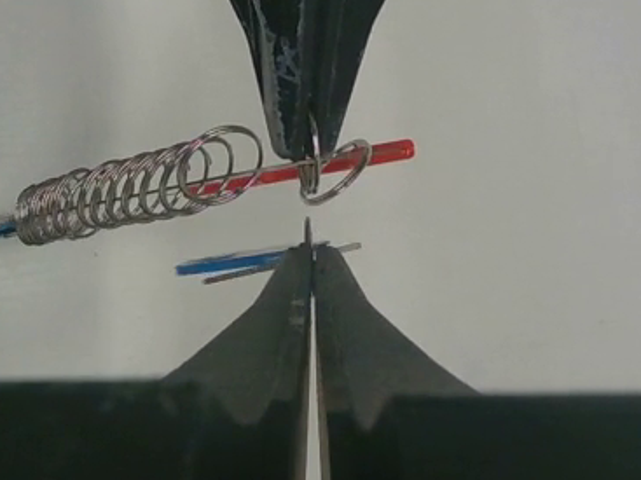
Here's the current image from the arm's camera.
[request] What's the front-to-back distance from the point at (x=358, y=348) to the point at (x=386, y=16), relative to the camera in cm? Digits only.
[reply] 37.4
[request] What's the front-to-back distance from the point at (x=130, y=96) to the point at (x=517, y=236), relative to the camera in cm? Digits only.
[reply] 13.0
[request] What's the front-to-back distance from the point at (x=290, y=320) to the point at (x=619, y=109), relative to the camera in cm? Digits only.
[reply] 47.1
